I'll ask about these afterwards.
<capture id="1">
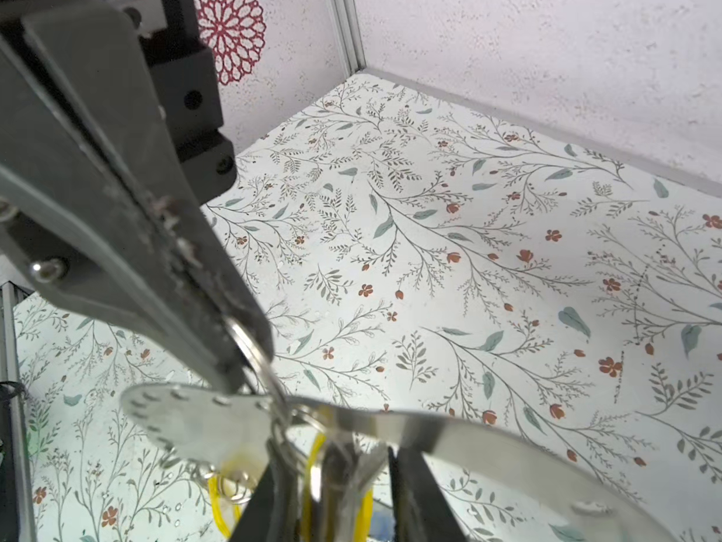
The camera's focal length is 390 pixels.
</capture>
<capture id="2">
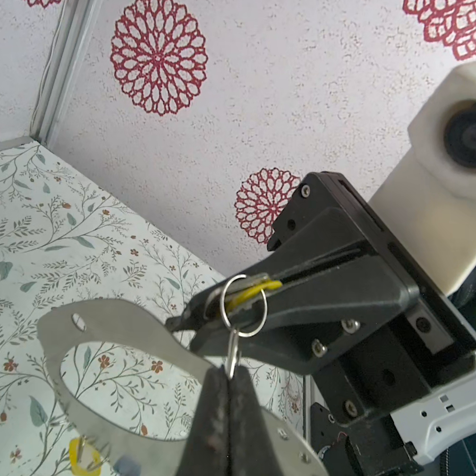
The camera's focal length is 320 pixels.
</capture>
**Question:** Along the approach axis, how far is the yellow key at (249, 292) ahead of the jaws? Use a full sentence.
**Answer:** Along the tool axis, the yellow key at (249, 292) sits beyond the tool tip by 25 mm.

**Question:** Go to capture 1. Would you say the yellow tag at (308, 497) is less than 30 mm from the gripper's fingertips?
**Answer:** Yes

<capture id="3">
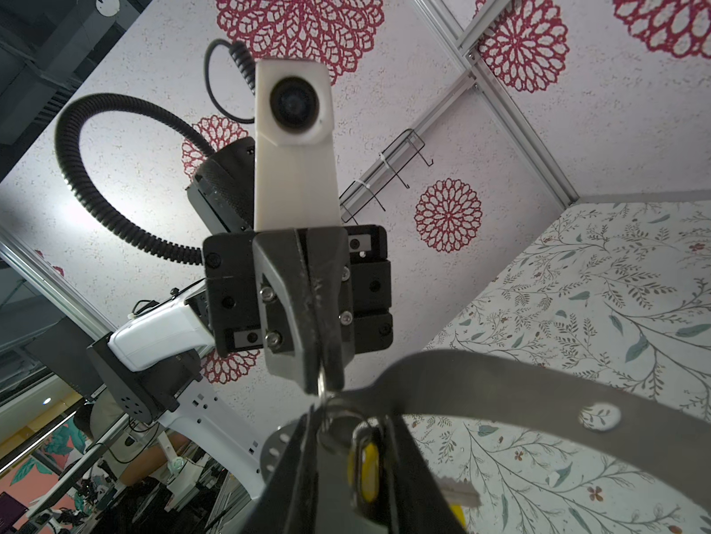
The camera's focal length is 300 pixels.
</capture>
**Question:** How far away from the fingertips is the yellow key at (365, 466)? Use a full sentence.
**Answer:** From the fingertips, the distance to the yellow key at (365, 466) comes to 12 mm.

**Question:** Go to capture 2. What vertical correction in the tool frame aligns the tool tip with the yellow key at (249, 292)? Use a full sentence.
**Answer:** In tool coordinates, the vertical delta from the gripper's pointing axis to the yellow key at (249, 292) is 11 mm up.

